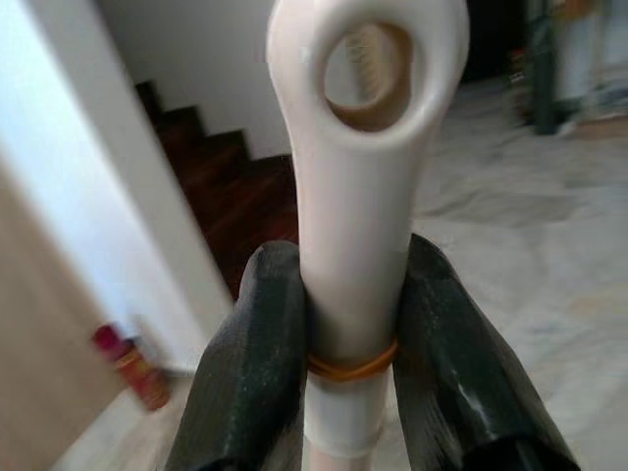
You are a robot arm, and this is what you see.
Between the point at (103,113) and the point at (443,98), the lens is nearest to the point at (443,98).
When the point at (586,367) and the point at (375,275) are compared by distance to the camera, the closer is the point at (375,275).
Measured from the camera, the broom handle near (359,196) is 2.4 inches away.
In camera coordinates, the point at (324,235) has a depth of 2.6 inches.
